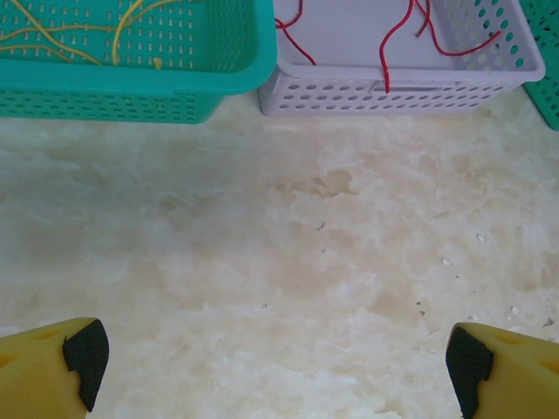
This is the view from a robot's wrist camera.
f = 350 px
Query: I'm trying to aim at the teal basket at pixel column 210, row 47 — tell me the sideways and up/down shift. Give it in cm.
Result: Move the gripper 6.0 centimetres to the left and 7.0 centimetres up.
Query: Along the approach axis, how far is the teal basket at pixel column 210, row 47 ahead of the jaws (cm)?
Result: 27.4 centimetres in the pointing direction.
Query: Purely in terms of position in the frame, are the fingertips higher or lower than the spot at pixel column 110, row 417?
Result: In the frame, the fingertips appear higher than the spot at pixel column 110, row 417.
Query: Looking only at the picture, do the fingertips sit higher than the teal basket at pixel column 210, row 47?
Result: No.
